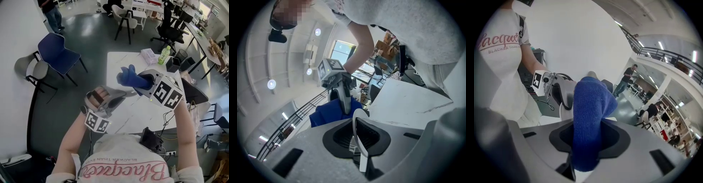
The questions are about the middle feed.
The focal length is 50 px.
[request] is the spot at pixel (303, 88) behind the spot at pixel (309, 108) depth-wise
Answer yes or no.
[reply] yes
[request] Which is at a greater distance from the camera, the spot at pixel (376, 114) or the spot at pixel (312, 89)?
[reply] spot at pixel (312, 89)
[request] What's the depth to the spot at pixel (312, 108)? Report lengths in metres. Leave out the unit.
[reply] 3.18
[request] depth from camera for the spot at pixel (302, 81)
Report lengths in metres. Leave out the unit.
[reply] 4.19
[request] In this picture, how far from the camera is the spot at pixel (353, 45)? Report lengths in metres. Leave out the unit.
[reply] 3.76
